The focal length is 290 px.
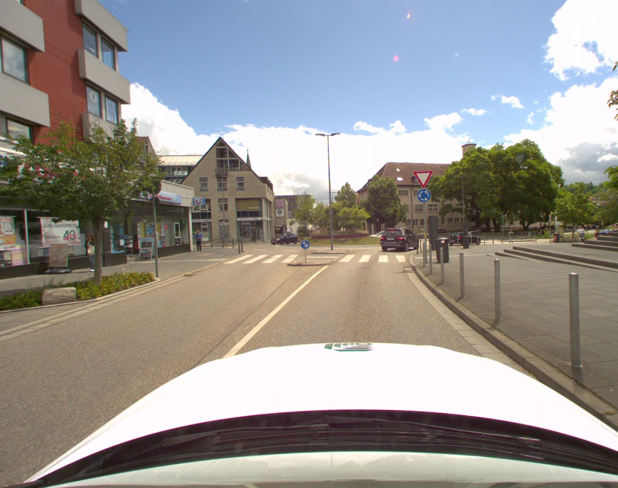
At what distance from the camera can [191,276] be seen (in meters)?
11.9

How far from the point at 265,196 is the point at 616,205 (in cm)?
4279

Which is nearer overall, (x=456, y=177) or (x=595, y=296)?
(x=595, y=296)

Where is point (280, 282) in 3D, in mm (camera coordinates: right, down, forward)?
(-806, 1163, 9310)

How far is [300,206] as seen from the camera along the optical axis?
2465 inches

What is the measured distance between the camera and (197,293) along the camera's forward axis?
8.43 m

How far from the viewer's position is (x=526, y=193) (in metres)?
44.2

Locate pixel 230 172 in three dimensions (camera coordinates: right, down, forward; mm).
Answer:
(-12238, -11281, 48339)

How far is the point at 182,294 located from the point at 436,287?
21.8 feet

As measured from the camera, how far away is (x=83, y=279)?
446 inches

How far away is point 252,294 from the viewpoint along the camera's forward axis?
775 cm

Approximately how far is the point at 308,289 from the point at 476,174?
48.6 meters

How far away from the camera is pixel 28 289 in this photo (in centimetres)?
966

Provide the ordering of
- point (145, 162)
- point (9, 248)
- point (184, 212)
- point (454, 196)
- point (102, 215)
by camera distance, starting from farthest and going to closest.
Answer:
point (454, 196), point (184, 212), point (9, 248), point (145, 162), point (102, 215)

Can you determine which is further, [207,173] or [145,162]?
[207,173]

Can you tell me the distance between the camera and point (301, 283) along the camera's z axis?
8.87m

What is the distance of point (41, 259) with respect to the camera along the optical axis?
509 inches

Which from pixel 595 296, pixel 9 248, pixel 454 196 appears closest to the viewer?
pixel 595 296

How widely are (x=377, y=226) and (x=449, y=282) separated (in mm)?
62582

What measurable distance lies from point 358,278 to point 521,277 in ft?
15.0

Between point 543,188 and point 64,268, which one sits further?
point 543,188

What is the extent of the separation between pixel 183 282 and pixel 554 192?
189 ft

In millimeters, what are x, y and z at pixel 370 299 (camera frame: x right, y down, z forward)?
(1414, 1235, 6562)
